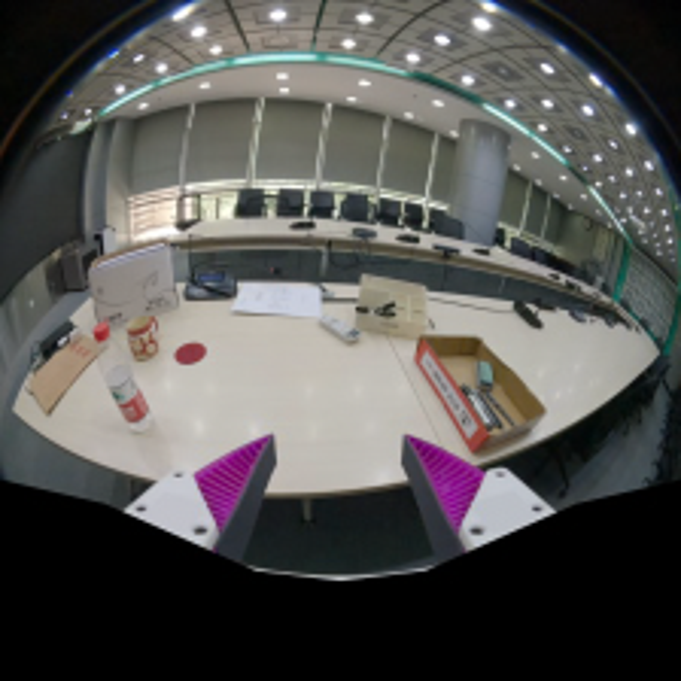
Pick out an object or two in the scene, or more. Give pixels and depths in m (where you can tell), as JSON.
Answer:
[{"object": "small clear bottle", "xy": [129, 396]}, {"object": "white board", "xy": [132, 281], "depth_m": 0.612}, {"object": "pale table", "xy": [305, 381], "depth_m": 0.588}, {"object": "open cardboard box", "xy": [478, 390], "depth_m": 0.615}]

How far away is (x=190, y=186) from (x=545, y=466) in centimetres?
639.4

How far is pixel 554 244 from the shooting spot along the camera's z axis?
7.377 m

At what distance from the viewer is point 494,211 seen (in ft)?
12.043

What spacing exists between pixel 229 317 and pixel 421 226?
5.852 m

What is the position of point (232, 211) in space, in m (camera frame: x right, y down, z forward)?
(-2.148, -2.504, 4.456)

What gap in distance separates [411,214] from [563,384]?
5.618 m

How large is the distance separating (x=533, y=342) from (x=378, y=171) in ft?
17.716

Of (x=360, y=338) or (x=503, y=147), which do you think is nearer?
(x=360, y=338)

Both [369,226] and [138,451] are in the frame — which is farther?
[369,226]

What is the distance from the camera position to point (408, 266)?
13.076 ft

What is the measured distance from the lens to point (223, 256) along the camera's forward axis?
10.337 ft

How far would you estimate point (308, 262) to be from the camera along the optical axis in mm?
3464

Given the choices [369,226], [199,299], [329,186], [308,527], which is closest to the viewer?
[199,299]

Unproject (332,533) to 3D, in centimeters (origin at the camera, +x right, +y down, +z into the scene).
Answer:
(-4.3, 90.5, 98.9)

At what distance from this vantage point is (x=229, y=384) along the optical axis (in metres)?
0.544

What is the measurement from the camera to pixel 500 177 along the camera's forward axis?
3308 mm

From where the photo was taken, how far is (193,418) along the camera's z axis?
450 mm
